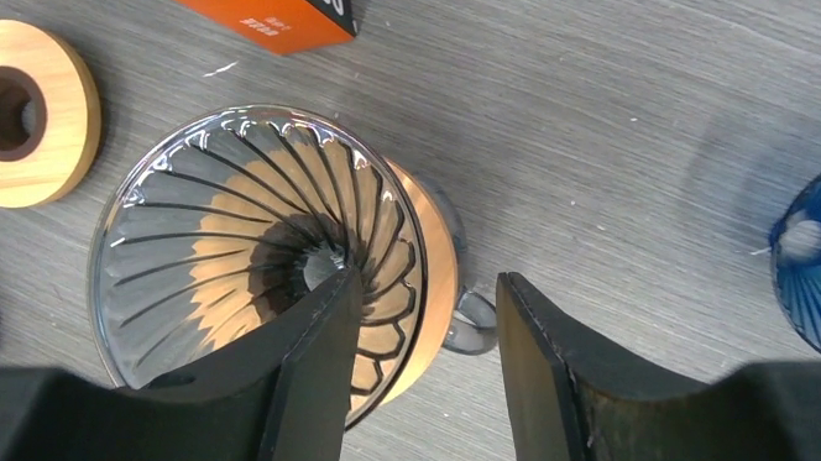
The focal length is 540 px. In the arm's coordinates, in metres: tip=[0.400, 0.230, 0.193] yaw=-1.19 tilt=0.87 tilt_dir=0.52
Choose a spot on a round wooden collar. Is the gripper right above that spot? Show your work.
Round wooden collar: at (15, 103)
Going straight down, the gripper lands at: (478, 242)
Offset right in the picture ≈ -0.314 m
Offset up in the picture ≈ 0.093 m
Picture right, in the arm's axes = (cos(yaw), sin(yaw)) = (cos(-1.19), sin(-1.19)) = (0.372, -0.928)
Picture up, in the arm's axes = (-sin(yaw), cos(yaw)) = (0.928, 0.372)
Move = offset right * picture right + offset up * picture up = -0.314 * (0.372, -0.928) + 0.093 * (0.928, 0.372) = (-0.031, 0.326) m
New position = tip + move = (0.400, 0.230) + (-0.031, 0.326) = (0.369, 0.556) m
Distance to move = sqrt((-0.031)^2 + 0.326^2) = 0.327 m
Lined up (within 0.02 m)? 0.327 >= 0.02, so no
